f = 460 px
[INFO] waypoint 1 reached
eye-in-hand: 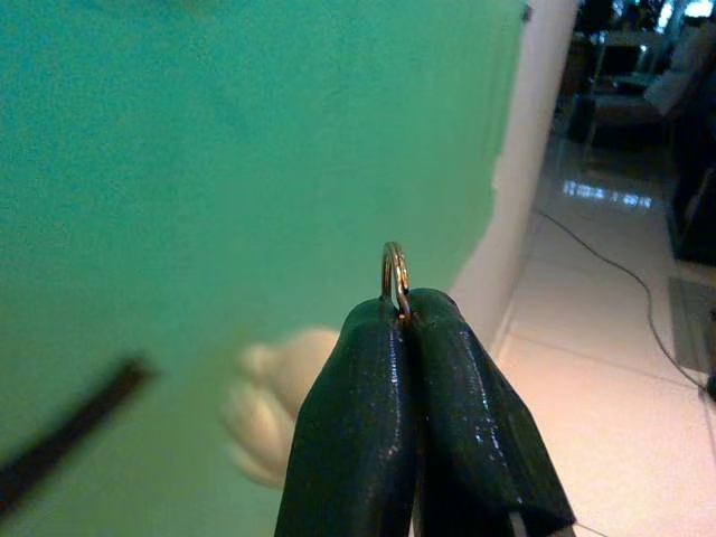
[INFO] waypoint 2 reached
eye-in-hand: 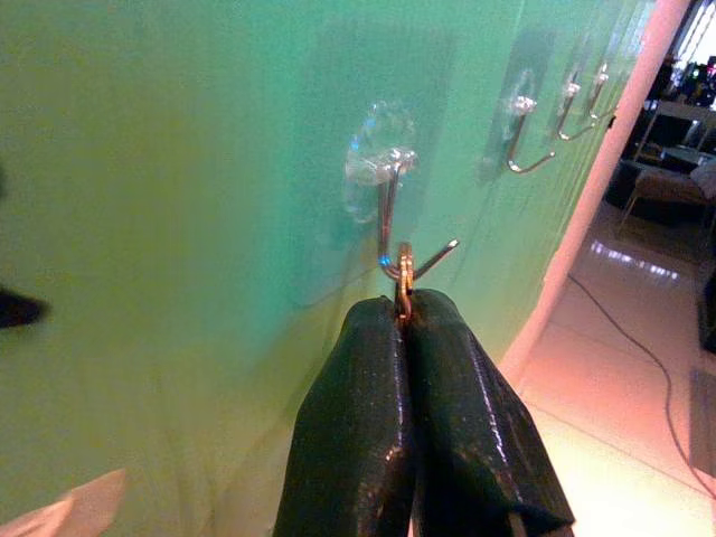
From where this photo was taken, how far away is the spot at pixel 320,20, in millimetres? 74 millimetres
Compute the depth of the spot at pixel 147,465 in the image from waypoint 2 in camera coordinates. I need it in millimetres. 89 millimetres
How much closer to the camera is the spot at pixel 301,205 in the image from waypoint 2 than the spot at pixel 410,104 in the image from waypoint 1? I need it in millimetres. 173 millimetres
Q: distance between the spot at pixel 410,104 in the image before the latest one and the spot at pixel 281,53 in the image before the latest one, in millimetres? 121 millimetres
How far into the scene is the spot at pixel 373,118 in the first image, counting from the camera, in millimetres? 226 millimetres
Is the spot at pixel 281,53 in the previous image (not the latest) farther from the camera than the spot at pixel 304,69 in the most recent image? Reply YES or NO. YES
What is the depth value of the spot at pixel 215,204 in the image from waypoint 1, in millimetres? 147 millimetres
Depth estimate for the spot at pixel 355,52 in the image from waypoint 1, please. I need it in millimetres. 199 millimetres
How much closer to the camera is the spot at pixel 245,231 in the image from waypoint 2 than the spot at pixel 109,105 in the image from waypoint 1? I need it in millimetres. 27 millimetres
